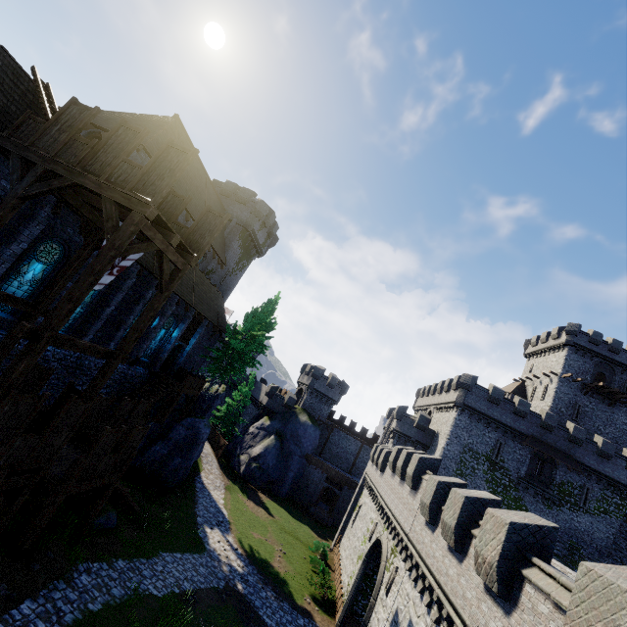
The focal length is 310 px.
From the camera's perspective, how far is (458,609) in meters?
9.59

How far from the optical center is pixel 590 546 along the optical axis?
104ft

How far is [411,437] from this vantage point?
131ft

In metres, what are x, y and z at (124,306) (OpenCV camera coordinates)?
(-11.71, -0.46, 19.47)

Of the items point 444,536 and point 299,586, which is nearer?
point 444,536

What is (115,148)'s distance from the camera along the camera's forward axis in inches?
381

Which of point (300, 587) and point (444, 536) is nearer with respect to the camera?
point (444, 536)

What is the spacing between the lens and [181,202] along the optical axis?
41.8 feet

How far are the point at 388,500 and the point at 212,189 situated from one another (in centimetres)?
3074

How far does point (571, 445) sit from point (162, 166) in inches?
1788

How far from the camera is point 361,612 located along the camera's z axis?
2100cm

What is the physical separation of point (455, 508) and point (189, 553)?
17.3 meters

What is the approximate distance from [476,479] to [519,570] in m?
31.1

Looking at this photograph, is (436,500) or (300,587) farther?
(300,587)

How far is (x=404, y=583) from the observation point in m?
15.1

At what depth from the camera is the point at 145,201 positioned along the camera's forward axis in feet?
29.2

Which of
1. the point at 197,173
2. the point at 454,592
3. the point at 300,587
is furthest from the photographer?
the point at 197,173

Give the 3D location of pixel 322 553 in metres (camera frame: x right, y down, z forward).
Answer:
(0.88, 22.62, 29.61)

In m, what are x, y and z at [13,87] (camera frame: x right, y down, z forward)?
(-10.77, -8.10, 11.24)

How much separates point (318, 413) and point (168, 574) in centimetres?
3429

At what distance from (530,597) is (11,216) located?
1728 centimetres

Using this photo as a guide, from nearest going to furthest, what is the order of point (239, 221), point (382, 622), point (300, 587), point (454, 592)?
1. point (454, 592)
2. point (382, 622)
3. point (300, 587)
4. point (239, 221)

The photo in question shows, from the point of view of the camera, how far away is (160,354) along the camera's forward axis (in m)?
25.0
